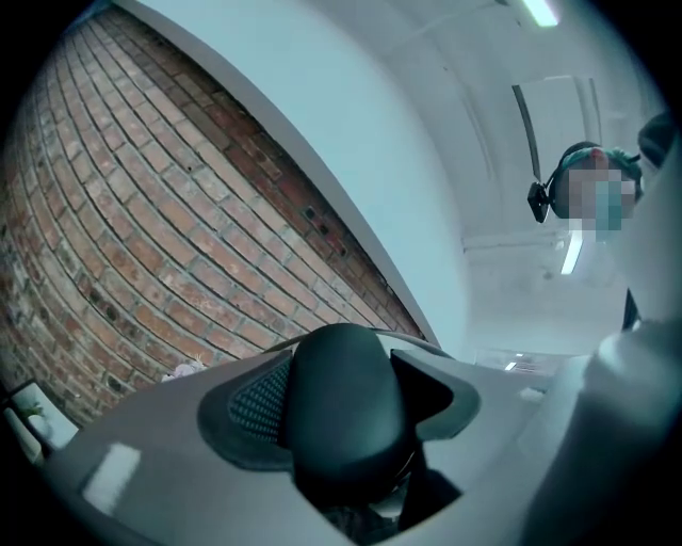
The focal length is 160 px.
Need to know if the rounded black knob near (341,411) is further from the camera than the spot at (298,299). No
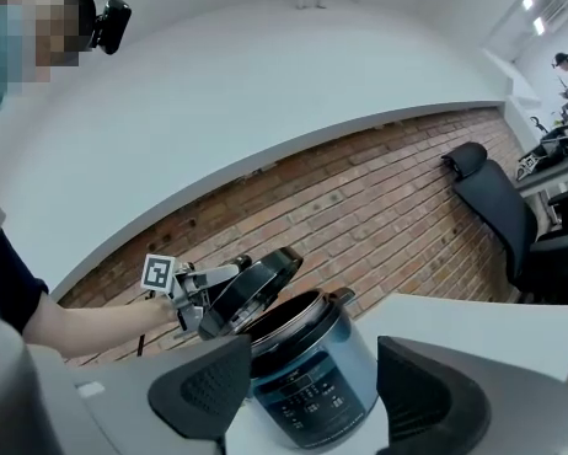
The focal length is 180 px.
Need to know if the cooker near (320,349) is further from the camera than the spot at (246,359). Yes
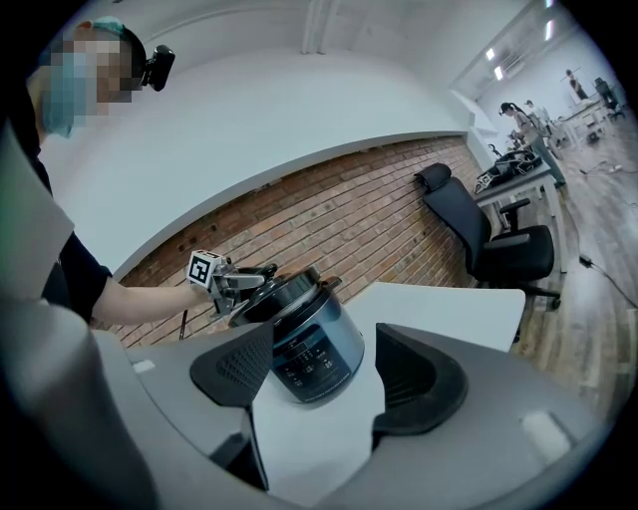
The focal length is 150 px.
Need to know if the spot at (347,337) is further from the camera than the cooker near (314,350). Yes
